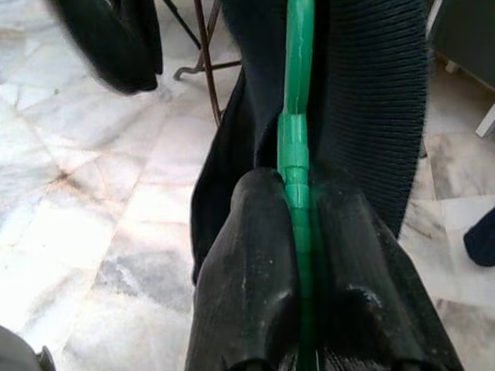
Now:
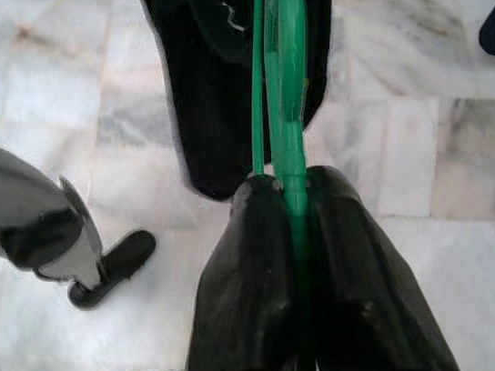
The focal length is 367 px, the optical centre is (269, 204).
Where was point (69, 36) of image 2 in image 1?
[101, 185]
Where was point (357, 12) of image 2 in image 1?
hidden
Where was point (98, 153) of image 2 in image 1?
[91, 296]
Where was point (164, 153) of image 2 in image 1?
[153, 308]
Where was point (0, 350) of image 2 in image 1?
out of view
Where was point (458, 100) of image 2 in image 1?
[440, 300]
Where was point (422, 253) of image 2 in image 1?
out of view
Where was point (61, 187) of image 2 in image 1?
[39, 355]
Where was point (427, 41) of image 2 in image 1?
[413, 240]
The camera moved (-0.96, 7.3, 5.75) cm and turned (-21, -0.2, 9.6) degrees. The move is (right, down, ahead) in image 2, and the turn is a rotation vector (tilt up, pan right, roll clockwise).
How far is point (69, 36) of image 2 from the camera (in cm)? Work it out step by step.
Same point in image 1: (101, 185)
Lens distortion: small
Corrected for the turn = (101, 185) rotated by (21, 0.2, -9.6) degrees = (77, 74)
Disparity in y = 74 − 36 = 38 px
Pixels from centre = 74 − 204 = -130 px
Depth = (focal length × move down − pixels from centre × move ahead) ÷ disparity = (367 × 7.3 − (-130) × 5.75) ÷ 38 = (2679.1 − (-747.5)) ÷ 38 = 3426.6 ÷ 38 = 90.2 cm
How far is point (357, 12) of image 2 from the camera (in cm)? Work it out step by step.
Same point in image 1: hidden, so can't triangulate
Depth by eye ≈ 92.8 cm
